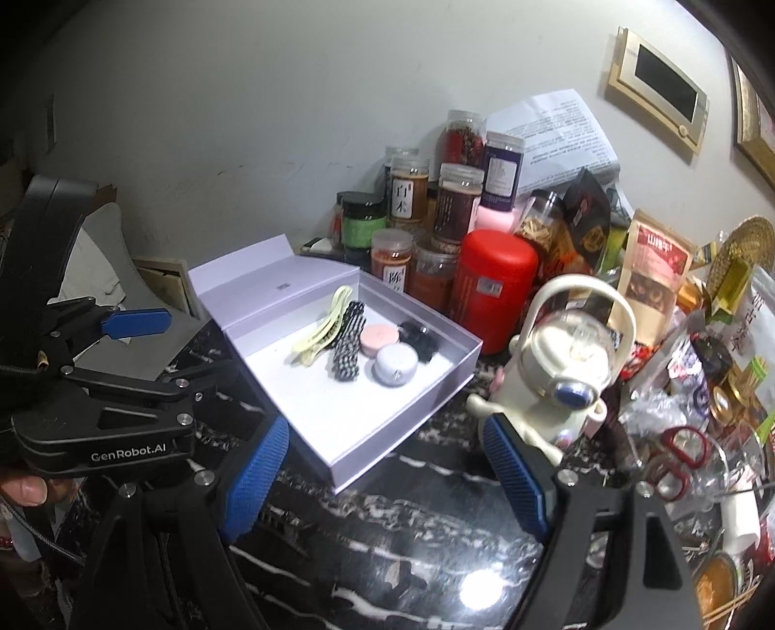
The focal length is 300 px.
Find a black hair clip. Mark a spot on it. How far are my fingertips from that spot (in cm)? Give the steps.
Where the fingertips would meet: pixel (387, 417), depth ≈ 12.9 cm
Black hair clip: pixel (415, 335), depth ≈ 37.8 cm
Ahead = object depth - fingertip depth = 37.8 - 12.9 = 24.9 cm
Right of the fingertips ≈ 3.9 cm
Down from the fingertips ≈ -3.6 cm
Total distance = √(ahead² + right² + down²) = √(24.9² + 3.9² + (-3.6)²) = 25.5 cm
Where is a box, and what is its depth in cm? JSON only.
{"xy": [267, 296], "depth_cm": 39.2}
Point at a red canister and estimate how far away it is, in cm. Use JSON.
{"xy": [496, 265], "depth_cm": 31.5}
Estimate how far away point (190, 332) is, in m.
0.814
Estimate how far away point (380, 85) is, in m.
0.394
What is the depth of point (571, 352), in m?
0.188
